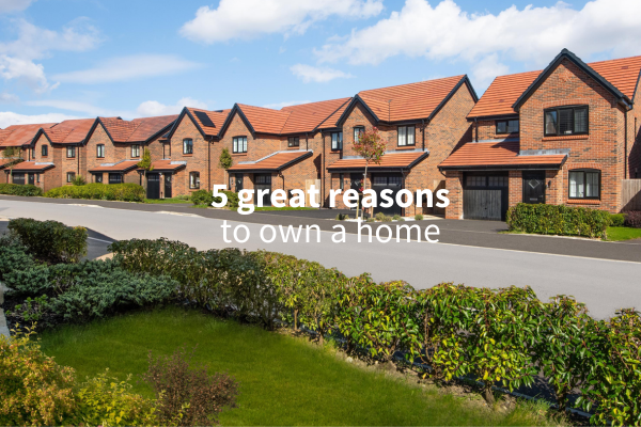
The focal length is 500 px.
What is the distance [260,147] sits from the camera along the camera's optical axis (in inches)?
1730

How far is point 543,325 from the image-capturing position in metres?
4.77

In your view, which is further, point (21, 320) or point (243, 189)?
point (243, 189)

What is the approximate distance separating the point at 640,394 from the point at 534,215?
17332 millimetres

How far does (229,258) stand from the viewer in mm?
7859

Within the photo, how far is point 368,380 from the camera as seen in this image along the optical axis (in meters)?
5.48

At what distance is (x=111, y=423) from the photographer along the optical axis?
344 centimetres

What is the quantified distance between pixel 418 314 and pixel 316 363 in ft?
4.55

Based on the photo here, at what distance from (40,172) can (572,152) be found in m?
58.0

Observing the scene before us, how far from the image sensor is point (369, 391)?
520 centimetres

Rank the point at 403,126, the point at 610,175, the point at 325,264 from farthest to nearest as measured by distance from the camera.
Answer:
the point at 403,126, the point at 610,175, the point at 325,264

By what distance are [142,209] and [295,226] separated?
49.7ft

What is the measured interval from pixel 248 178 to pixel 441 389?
37.6 meters

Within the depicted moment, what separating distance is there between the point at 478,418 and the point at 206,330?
389 cm

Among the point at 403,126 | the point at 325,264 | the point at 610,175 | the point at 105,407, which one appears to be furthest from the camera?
the point at 403,126

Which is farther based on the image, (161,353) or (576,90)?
(576,90)

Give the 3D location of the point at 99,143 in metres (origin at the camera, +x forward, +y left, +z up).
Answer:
(57.97, 25.60, 8.12)

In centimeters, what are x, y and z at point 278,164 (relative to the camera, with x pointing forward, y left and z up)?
(4041, 341, 393)

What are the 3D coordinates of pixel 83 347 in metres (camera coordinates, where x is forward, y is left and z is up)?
(6.28, 2.97, -1.68)

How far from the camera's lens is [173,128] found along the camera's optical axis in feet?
162

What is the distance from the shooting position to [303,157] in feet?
135

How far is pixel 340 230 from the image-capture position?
22.3 m

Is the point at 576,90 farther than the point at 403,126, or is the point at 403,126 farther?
the point at 403,126
